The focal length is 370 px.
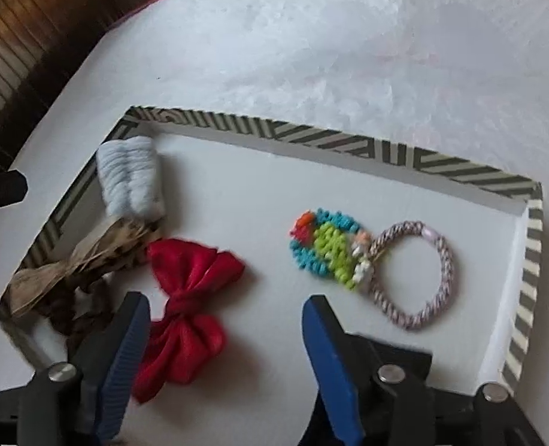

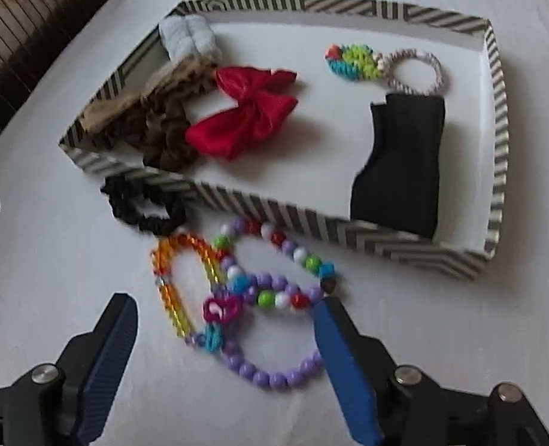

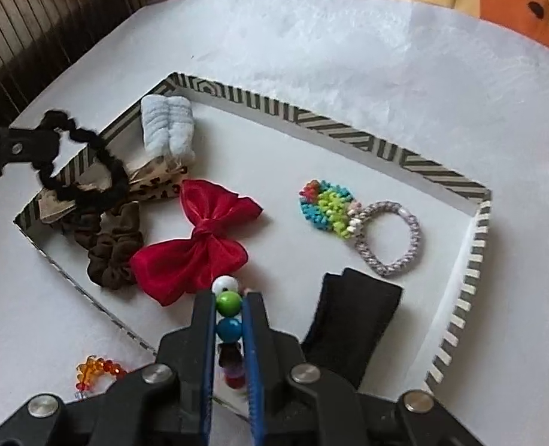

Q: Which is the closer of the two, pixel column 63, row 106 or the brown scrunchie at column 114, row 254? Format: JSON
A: {"result": "brown scrunchie at column 114, row 254"}
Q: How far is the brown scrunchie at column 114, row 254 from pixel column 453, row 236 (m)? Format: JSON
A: {"result_m": 0.266}
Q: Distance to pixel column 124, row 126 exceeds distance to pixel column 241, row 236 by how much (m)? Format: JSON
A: {"result_m": 0.046}
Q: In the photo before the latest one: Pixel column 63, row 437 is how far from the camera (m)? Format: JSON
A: {"result_m": 0.057}
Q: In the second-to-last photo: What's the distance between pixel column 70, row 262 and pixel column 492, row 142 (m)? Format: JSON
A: {"result_m": 0.322}
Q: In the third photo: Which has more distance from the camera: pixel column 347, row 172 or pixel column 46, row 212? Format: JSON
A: {"result": "pixel column 347, row 172"}
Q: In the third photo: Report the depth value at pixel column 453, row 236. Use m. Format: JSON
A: {"result_m": 0.275}
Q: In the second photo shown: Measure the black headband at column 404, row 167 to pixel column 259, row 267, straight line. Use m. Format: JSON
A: {"result_m": 0.105}
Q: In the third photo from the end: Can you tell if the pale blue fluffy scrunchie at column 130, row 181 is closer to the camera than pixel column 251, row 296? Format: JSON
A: {"result": false}
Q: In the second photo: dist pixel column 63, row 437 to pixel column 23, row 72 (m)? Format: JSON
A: {"result_m": 0.629}
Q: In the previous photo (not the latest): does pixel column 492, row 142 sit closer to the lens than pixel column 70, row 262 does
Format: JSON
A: {"result": true}
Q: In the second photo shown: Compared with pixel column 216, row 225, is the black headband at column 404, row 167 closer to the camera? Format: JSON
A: {"result": true}
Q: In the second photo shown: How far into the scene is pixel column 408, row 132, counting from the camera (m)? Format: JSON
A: {"result_m": 0.211}
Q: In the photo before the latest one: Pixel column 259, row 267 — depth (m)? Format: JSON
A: {"result_m": 0.224}
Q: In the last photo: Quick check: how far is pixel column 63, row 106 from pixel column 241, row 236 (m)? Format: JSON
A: {"result_m": 0.309}
